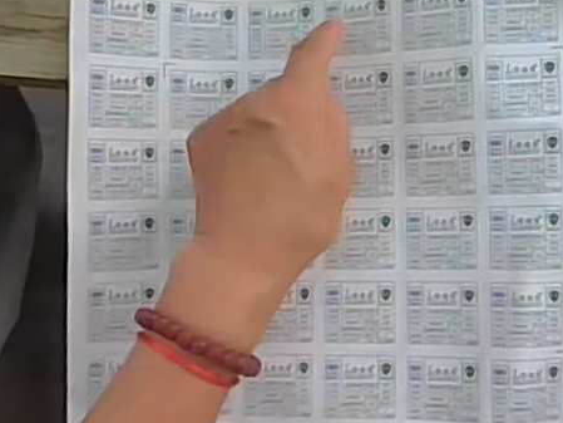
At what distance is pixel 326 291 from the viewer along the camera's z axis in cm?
43.8

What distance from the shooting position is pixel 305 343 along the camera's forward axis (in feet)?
1.437

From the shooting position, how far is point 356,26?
17.37 inches

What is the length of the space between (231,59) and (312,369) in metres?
0.182

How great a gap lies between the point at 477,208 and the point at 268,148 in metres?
0.128

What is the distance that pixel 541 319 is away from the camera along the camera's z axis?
15.96 inches

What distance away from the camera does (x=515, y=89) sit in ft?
1.343

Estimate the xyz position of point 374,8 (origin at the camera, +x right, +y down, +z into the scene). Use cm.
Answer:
(5.3, -11.4, 43.7)

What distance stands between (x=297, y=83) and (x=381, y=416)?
0.187 metres

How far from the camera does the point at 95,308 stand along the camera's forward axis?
1.476 feet

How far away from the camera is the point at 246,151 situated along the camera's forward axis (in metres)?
0.365

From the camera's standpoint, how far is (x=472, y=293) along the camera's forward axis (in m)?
0.418

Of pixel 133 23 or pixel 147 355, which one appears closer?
pixel 147 355

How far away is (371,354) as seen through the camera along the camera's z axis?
432 mm

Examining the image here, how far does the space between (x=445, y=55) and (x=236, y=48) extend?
121 mm

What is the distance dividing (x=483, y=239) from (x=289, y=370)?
0.129 meters

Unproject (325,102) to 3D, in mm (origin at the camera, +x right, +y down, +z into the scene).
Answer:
(22, -52, 375)

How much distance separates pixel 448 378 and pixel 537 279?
7.1 cm

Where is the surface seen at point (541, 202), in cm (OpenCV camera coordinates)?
(13.6, -0.5, 40.5)
